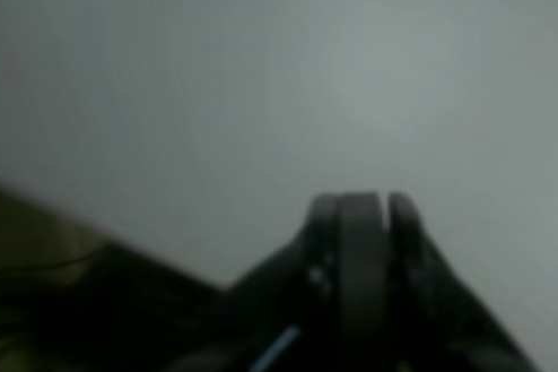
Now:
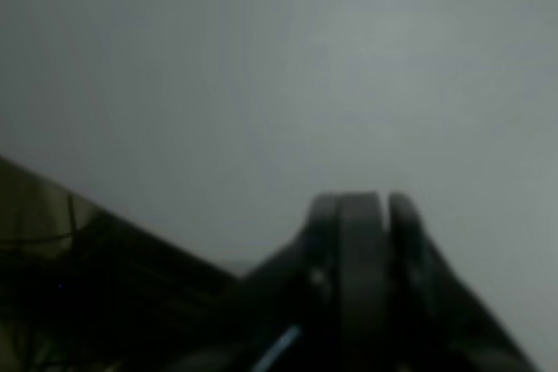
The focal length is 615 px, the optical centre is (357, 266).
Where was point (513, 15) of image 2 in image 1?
[444, 34]
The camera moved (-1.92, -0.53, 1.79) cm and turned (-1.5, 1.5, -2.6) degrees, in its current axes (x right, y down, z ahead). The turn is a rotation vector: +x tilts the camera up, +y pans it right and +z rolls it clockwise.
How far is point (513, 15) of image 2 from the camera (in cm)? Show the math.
Same point in image 1: (444, 34)
Lens distortion: small
Without the rotation = (444, 34) rotated by (1.5, -1.5, 2.6) degrees = (439, 20)
Disparity in x = 439 - 513 = -74 px
Pixels from centre = 439 - 357 = 82 px
Depth = (focal length * move right - pixels from centre * move ahead) / disparity = (615 * (-1.92) - 82 * 1.79) / (-74) = (-1180.8 - 146.78) / (-74) = -1327.58 / (-74) = 17.9 cm
